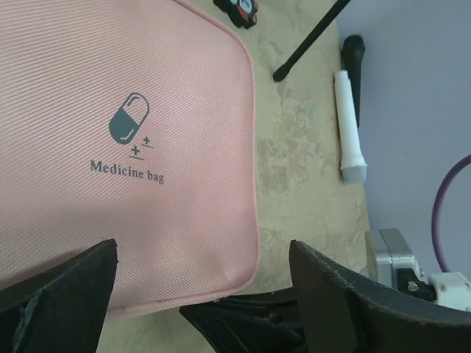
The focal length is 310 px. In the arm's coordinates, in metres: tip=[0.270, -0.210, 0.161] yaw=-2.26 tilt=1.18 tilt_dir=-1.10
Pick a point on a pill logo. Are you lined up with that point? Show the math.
Pill logo: at (127, 120)
Going straight down, the gripper lands at: (143, 247)
Error right in the picture: about -0.013 m
Error up in the picture: about 0.076 m
Picture right, in the arm's axes = (cos(yaw), sin(yaw)) = (cos(-2.26), sin(-2.26)) = (-0.636, -0.772)
Picture up, in the arm's axes = (-sin(yaw), cos(yaw)) = (0.772, -0.636)
Move = error right * picture right + error up * picture up = -0.013 * (-0.636, -0.772) + 0.076 * (0.772, -0.636) = (0.067, -0.038) m
New position = tip + move = (0.270, -0.210) + (0.067, -0.038) = (0.337, -0.248) m
Distance to move = sqrt(0.067^2 + (-0.038)^2) = 0.077 m
Lined up (within 0.02 m)? 0.077 >= 0.02, so no
